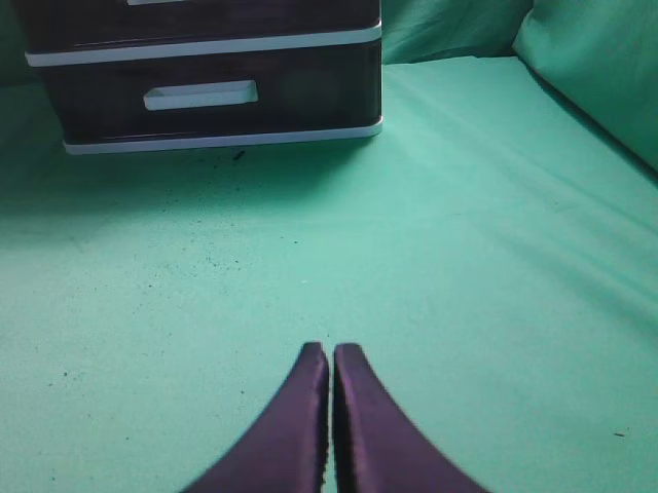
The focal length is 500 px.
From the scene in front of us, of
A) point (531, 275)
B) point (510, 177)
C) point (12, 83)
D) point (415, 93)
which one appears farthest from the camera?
point (12, 83)

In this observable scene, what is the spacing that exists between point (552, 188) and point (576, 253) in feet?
0.249

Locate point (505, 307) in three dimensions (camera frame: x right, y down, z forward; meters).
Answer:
(0.108, 0.050, 0.315)

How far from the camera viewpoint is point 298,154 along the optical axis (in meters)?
0.480

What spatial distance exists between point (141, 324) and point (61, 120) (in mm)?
269

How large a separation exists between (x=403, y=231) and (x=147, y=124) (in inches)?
11.02

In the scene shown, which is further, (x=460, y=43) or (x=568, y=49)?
(x=460, y=43)

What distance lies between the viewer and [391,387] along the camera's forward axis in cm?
27.9

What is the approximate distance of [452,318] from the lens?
0.312 metres

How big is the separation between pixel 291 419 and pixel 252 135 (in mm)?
432

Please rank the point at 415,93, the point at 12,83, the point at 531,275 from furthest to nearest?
the point at 12,83
the point at 415,93
the point at 531,275

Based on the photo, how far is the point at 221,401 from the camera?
11.14 inches

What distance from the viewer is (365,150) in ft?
1.560

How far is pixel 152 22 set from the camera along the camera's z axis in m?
0.437

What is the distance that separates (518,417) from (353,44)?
0.318 metres

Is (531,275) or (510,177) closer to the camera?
(531,275)

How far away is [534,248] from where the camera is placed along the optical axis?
35.3 centimetres

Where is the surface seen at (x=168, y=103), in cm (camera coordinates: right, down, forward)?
(-15.0, -11.5, 46.6)

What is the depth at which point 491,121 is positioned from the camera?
49.4cm

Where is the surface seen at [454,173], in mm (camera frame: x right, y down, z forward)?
(106, -47, 432)

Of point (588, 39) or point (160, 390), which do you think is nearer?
point (160, 390)

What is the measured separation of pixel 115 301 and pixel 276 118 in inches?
8.91

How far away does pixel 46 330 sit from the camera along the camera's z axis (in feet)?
1.105
